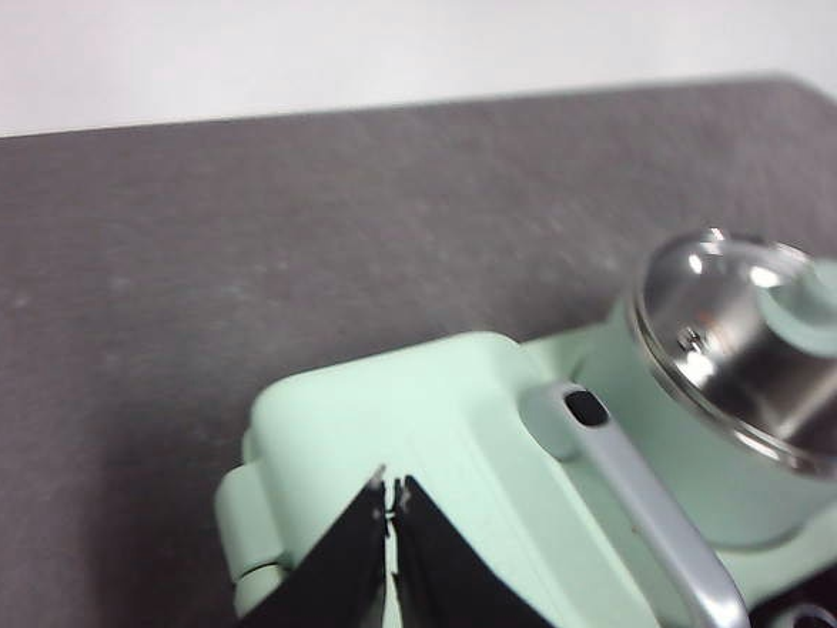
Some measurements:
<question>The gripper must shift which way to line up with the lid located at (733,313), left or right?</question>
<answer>Going by the photo, right.</answer>
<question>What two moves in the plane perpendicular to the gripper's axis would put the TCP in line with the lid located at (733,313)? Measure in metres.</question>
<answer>The gripper should go 0.206 metres to the right and 0.050 metres down.</answer>
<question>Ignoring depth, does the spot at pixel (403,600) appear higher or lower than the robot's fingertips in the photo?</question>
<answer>The spot at pixel (403,600) is lower in the photo.</answer>
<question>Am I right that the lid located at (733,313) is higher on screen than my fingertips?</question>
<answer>Yes.</answer>
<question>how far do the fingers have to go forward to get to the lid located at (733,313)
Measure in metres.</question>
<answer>0.270 metres ahead.</answer>
